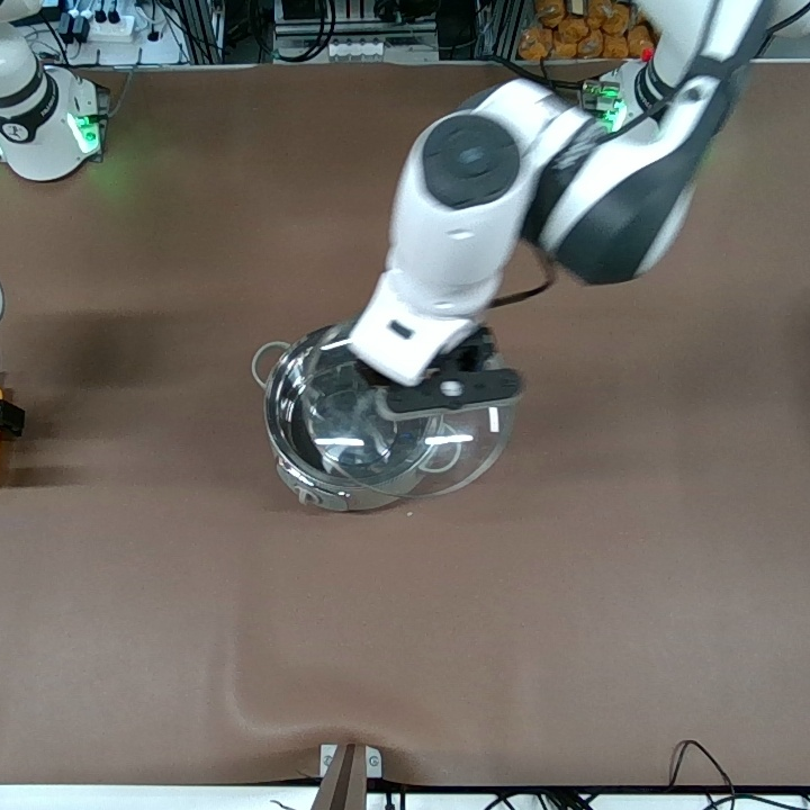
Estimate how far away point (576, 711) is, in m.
0.970
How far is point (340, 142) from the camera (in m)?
1.284
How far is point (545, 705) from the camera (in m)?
0.974
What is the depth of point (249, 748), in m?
0.953
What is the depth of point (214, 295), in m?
1.196
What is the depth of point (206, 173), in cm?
127.4
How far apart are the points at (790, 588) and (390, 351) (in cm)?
78.8
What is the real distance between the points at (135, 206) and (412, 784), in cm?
97.6
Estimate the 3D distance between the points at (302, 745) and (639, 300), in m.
0.831
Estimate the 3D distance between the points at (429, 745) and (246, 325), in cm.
66.1
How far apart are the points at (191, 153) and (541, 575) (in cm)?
89.7
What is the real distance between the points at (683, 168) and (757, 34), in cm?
11.7
